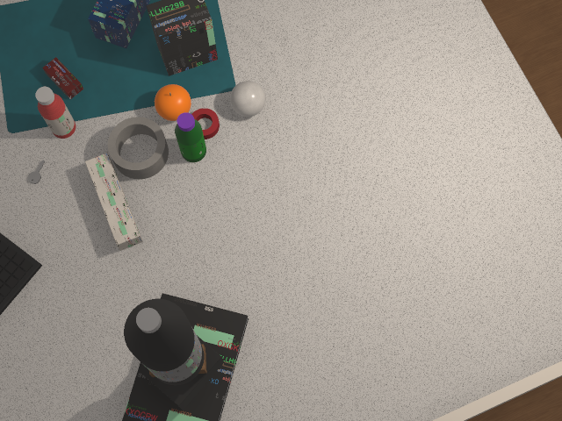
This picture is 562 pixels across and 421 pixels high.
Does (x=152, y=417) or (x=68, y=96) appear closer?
(x=152, y=417)

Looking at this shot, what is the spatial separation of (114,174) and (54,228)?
0.487 ft

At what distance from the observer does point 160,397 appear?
1.52 meters

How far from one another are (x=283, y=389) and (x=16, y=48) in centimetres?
83.6

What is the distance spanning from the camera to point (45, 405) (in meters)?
1.54

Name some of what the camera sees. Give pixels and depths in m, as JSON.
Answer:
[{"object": "bottle", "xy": [164, 341], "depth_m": 1.180}]

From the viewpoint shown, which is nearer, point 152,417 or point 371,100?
point 152,417

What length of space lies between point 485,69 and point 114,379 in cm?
89.9

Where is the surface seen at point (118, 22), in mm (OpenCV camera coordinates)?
(-304, -352, 1689)

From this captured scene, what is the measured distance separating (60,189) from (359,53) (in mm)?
624

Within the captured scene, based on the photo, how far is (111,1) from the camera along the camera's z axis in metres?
1.70

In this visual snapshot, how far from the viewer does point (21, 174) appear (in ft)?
5.50

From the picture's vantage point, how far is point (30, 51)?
175.5cm

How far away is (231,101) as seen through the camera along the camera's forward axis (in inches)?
65.82

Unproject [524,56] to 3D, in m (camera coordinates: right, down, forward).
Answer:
(0.730, -0.462, 2.710)

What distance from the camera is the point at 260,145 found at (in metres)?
1.69

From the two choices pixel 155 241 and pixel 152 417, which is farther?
pixel 155 241

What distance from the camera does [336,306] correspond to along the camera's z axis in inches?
62.79
